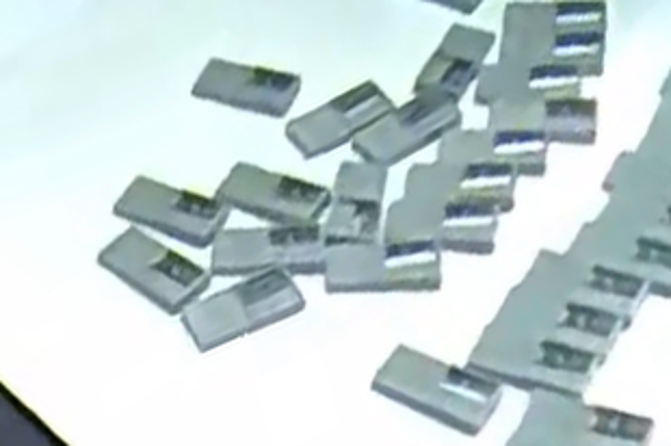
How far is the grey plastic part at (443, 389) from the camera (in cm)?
34.5
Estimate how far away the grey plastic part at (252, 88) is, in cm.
40.7
